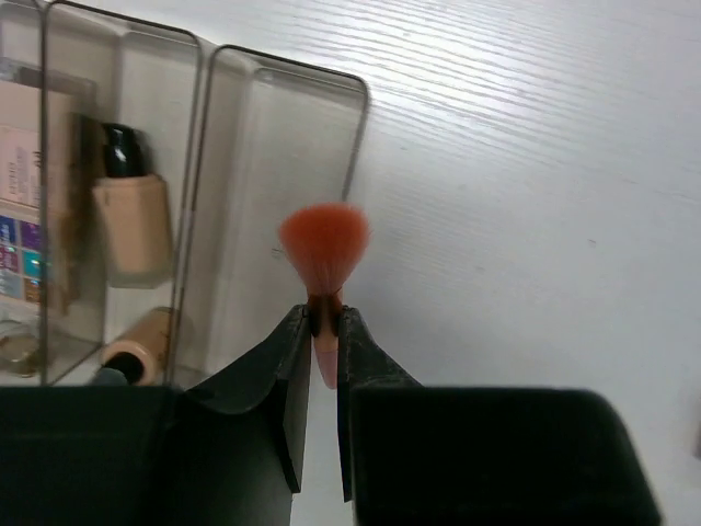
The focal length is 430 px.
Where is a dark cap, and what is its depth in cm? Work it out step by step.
Position in the image: (123, 150)
Opposite edges: (122, 125), (125, 177)
Size in pixels = sqrt((125 - 122)^2 + (177 - 125)^2) = 52 px
Actual size: about 3.0 cm
Depth = focal length * actual size / size in pixels = 430 * 3.0 / 52 = 24.8 cm
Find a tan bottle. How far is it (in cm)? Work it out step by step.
Position in the image: (129, 196)
Opposite edges: (123, 126), (140, 288)
Size in pixels = sqrt((140 - 123)^2 + (288 - 126)^2) = 163 px
Actual size: about 9.8 cm
Depth = focal length * actual size / size in pixels = 430 * 9.8 / 163 = 25.9 cm
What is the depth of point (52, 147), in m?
0.227
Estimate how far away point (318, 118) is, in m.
0.262
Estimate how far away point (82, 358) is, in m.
0.307
